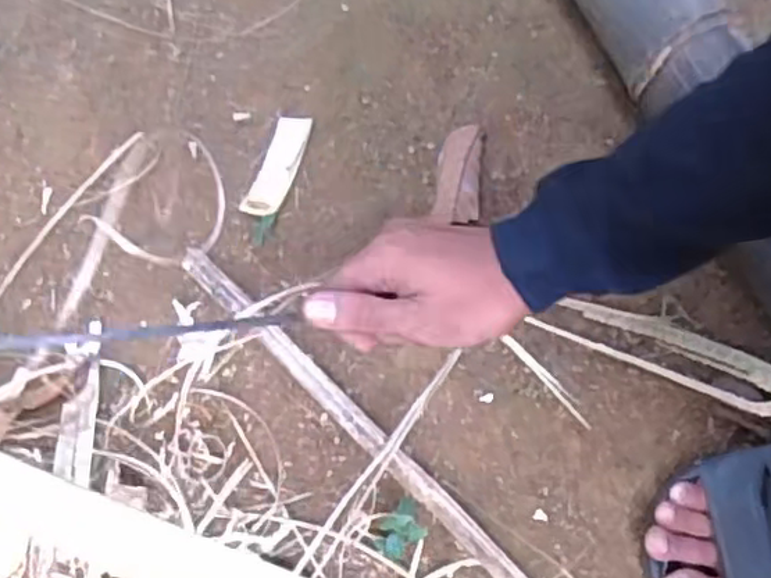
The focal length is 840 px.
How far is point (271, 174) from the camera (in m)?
0.65
